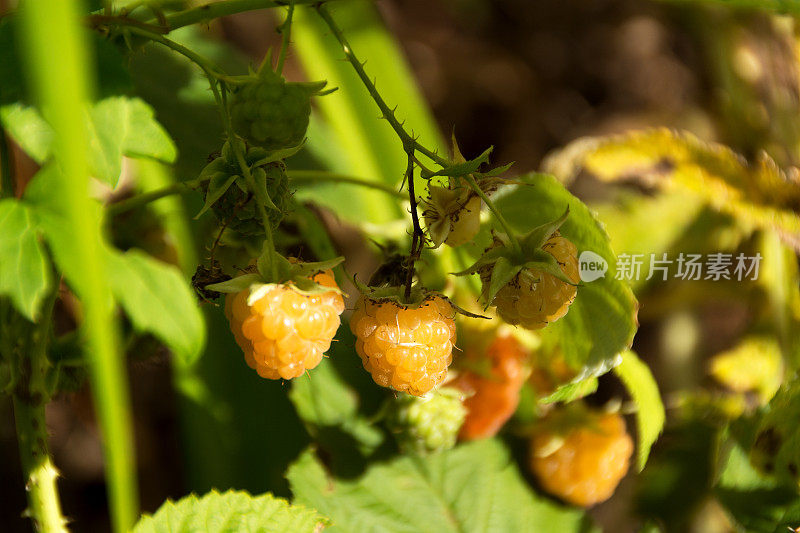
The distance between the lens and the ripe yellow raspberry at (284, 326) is 18 cm.
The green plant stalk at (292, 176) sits 22 cm from the camera.
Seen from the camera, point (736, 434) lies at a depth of 26 cm.
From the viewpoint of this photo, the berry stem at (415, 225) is 19 cm away.
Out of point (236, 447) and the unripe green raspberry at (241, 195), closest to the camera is the unripe green raspberry at (241, 195).
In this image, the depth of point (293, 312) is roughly 18 cm.
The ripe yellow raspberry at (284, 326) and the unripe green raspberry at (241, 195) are 2 cm apart.
